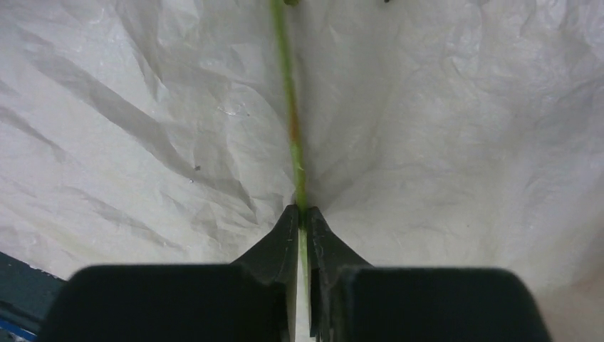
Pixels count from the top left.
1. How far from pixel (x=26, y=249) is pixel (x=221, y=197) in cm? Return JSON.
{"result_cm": 11.9}
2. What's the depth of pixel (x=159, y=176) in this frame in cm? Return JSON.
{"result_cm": 13.7}
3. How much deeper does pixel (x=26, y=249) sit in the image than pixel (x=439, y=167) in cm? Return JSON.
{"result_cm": 3.2}
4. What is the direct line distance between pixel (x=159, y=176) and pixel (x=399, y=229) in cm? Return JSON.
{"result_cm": 11.5}
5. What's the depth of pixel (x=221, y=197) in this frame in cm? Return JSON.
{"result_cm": 14.5}
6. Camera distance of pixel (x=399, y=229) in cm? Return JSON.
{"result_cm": 15.0}
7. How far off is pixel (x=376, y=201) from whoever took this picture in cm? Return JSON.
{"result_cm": 14.4}
